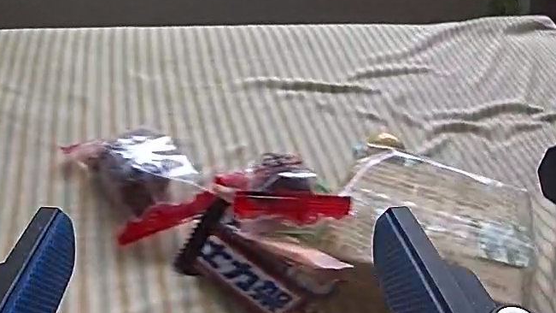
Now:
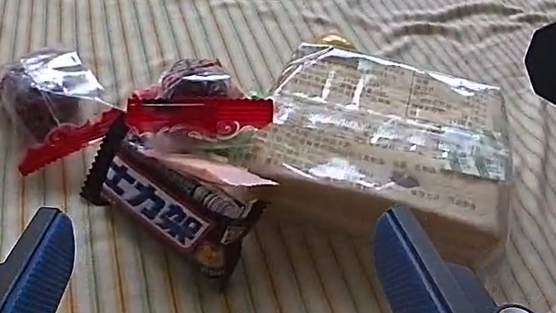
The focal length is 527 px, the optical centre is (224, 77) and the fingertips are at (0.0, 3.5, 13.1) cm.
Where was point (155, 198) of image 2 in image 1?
[250, 273]
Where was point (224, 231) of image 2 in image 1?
[309, 304]
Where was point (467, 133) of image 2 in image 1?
[501, 229]
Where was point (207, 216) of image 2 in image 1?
[298, 291]
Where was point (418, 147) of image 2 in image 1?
[462, 239]
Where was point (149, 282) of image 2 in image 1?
out of view
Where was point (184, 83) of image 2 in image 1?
[281, 179]
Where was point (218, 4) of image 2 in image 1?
[282, 95]
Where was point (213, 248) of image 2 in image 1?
out of view
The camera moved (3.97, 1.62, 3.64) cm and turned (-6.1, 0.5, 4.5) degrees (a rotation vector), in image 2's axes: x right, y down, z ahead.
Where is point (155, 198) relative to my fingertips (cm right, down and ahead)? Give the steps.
Same point in image 1: (250, 273)
Lens distortion: small
Corrected for the turn = (250, 273) rotated by (6.1, -0.5, -4.5) degrees = (257, 209)
Parallax in x = 257 - 155 = 102 px
Pixels from centre = 257 - 224 = 33 px
Depth = (focal length * move right - pixels from centre * move ahead) / parallax = (527 * 3.97 - 33 * 3.64) / 102 = (2092.19 - 120.12) / 102 = 1972.07 / 102 = 19.3 cm
Right of the camera = (x - centre x) * depth / focal length = (155 - 224) * 19.3 / 527 = -2.5 cm
Down from the camera = (y - centre y) * depth / focal length = (198 - 77) * 19.3 / 527 = 4.4 cm
From the fingertips = (right, down, depth) - fingertips = (-2.5, 4.4, 19.3) - (0.0, 3.5, 13.1) = (-2.5, 0.9, 6.2) cm
Is that point where the fingertips would close? no
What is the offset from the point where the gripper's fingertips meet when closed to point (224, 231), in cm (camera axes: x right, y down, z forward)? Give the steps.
Same point in image 1: (309, 304)
Lens distortion: too large to triangulate
Estimated depth ≈ 17.2 cm
Right of the camera ≈ 0.0 cm
Down from the camera ≈ 5.2 cm
From the fingertips = (right, down, depth) - fingertips = (0.0, 5.2, 17.2) - (0.0, 3.5, 13.1) = (0.0, 1.7, 4.1) cm
Is that point where the fingertips would close? no
